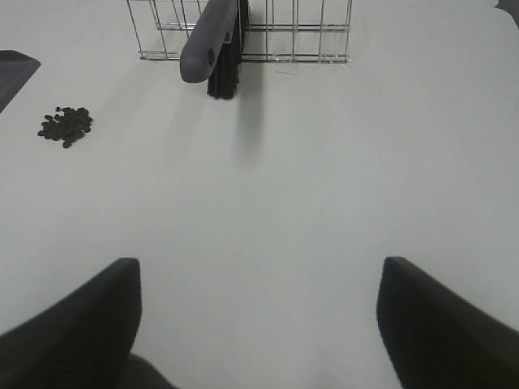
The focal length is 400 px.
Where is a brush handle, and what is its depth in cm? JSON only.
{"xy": [212, 32], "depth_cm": 35.0}
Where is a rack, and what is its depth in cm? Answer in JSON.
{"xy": [290, 32], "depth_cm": 61.6}
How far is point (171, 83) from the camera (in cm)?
55.3
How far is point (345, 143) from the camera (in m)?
0.47
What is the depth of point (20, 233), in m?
0.41
